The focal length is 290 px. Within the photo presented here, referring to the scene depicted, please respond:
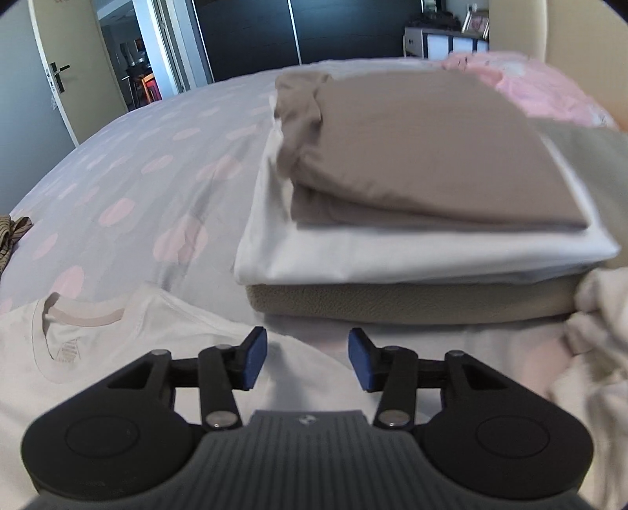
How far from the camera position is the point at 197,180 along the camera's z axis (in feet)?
1.252

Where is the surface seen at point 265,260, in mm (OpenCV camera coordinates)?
(-23, -2, 152)

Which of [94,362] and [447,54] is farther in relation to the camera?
[447,54]

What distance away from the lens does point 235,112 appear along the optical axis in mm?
613

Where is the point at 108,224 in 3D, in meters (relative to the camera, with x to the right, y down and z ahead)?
(-0.291, -0.057, 0.351)

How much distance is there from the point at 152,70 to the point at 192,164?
358.6 cm

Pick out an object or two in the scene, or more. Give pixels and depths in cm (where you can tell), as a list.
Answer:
- pink garment [550,94]
- white T-shirt [118,353]: 19.5 cm
- cream cloth [597,341]

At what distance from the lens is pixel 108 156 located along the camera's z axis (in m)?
0.627

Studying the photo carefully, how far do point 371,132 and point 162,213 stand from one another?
285 millimetres

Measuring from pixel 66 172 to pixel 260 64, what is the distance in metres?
1.660

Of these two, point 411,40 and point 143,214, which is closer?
point 143,214

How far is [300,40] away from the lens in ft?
5.324

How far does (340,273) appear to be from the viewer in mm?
145

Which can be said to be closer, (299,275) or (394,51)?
(299,275)

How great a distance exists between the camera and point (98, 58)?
1480mm

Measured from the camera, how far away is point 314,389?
16.5 cm

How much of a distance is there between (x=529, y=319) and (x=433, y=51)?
1.394m

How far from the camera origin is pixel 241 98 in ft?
2.349
